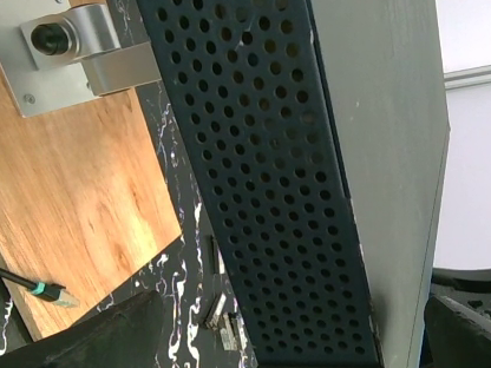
The distance separating the metal bracket at 59,53 from the fingertips is 0.325 m.
